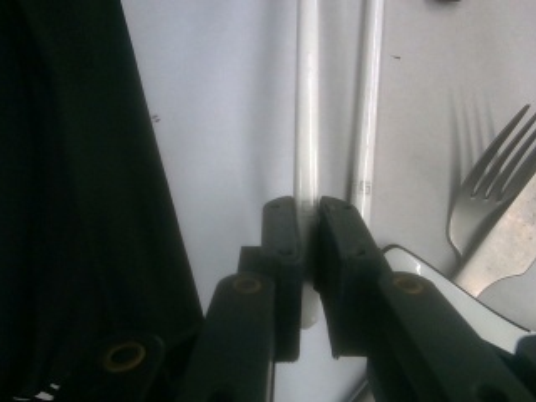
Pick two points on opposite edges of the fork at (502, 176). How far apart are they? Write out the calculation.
Actual span ~ 2.0 cm
Opposite edges: (480, 160), (520, 190)
Span in pixels = sqrt((520 - 480)**2 + (190 - 160)**2) = 50 px
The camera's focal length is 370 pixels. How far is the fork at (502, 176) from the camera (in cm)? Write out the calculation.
Depth = focal length * actual span / span in pixels = 370 * 2.0 / 50 = 14.8 cm
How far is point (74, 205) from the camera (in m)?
0.157
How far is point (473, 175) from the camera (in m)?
0.150
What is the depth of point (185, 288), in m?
0.141
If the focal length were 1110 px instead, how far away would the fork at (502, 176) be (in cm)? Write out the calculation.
Depth = focal length * actual span / span in pixels = 1110 * 2.0 / 50 = 44.4 cm
